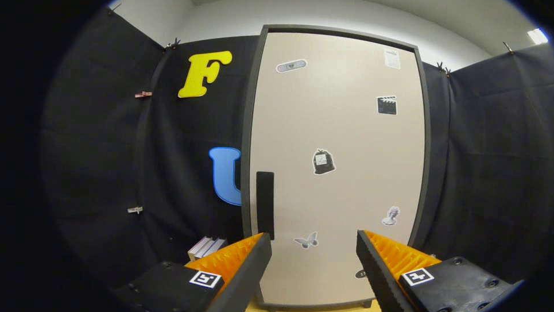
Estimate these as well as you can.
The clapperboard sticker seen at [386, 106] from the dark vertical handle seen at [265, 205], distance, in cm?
32.0 cm
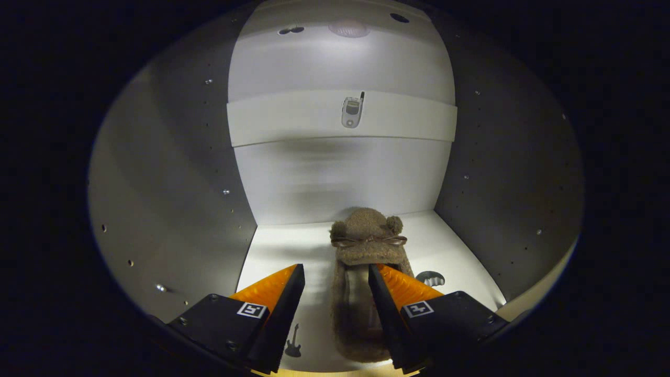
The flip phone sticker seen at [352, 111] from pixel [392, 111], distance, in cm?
5.5 cm
